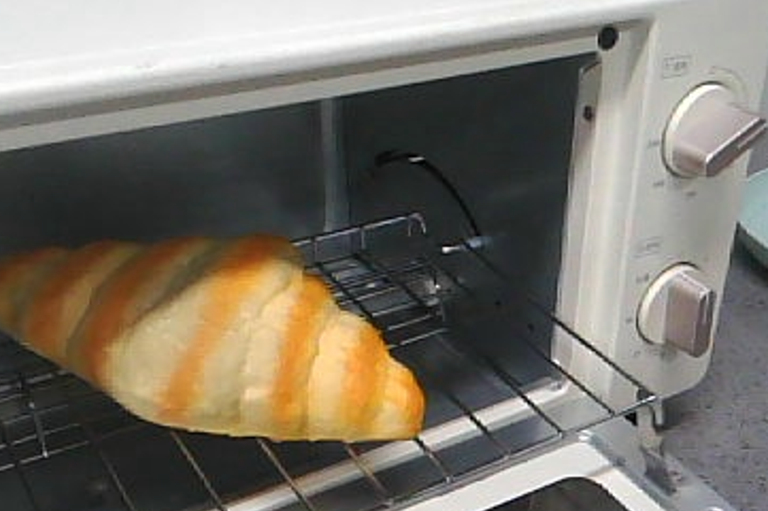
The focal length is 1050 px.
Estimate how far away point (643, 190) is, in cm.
38.9
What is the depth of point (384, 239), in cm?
52.7
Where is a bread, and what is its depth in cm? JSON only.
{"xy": [205, 333], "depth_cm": 33.1}
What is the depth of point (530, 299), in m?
0.448
